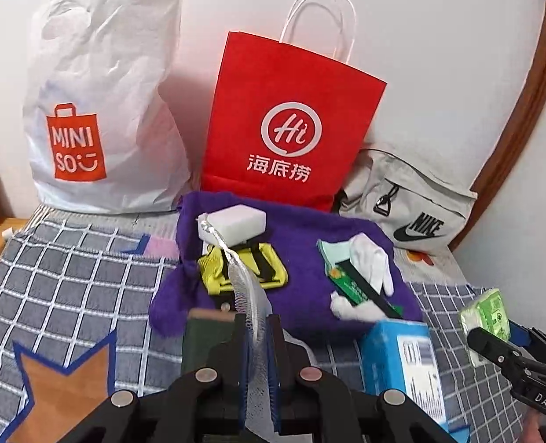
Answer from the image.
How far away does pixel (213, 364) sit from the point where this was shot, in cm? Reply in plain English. The z-distance from the camera to pixel (213, 364) is 8.1 centimetres.
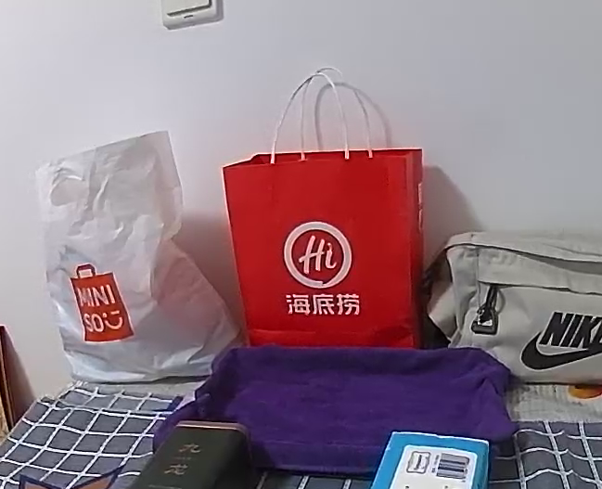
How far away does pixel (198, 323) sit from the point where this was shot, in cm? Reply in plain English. The z-distance from the camera to pixel (198, 323) is 73.4 centimetres.
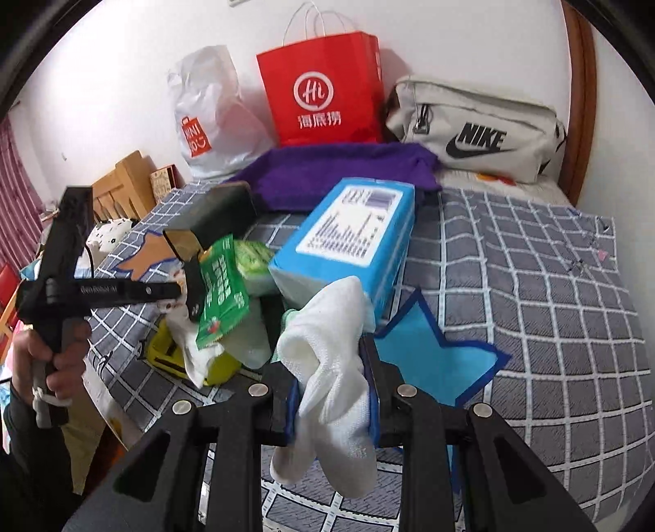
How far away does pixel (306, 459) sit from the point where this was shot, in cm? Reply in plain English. The z-distance from the camera to pixel (306, 459) is 7.5 centimetres.
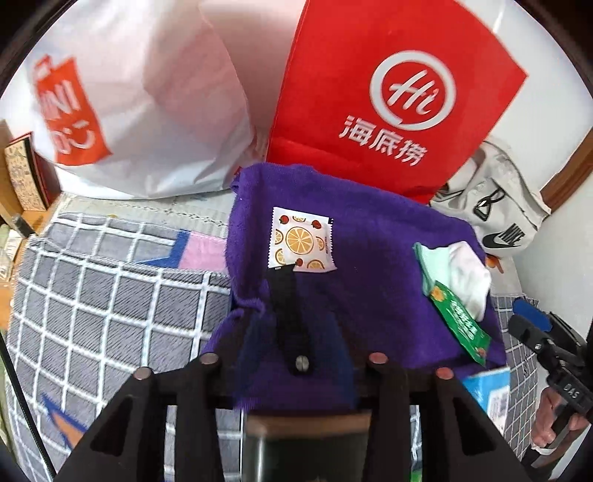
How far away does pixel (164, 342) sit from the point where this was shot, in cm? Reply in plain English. The z-distance from the camera to pixel (164, 342) is 14.8 centimetres.
